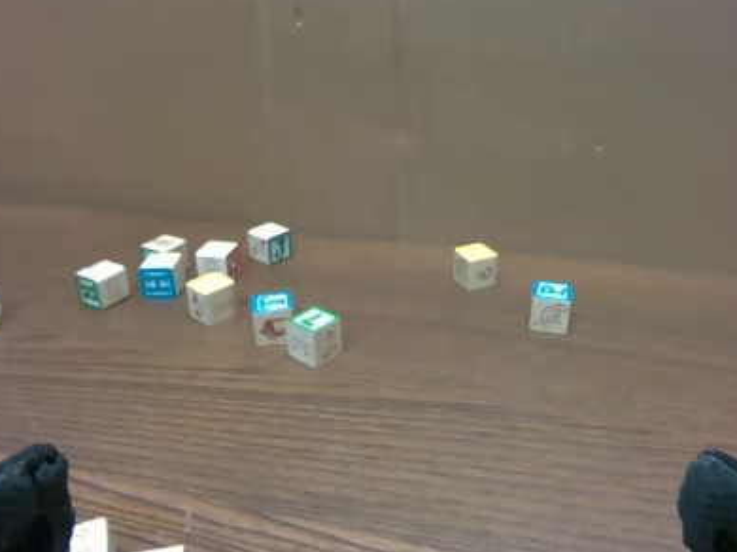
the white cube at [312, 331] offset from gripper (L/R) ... 6 centimetres left
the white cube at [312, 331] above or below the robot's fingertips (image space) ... above
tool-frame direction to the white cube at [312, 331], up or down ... down
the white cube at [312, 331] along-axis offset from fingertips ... 30 centimetres
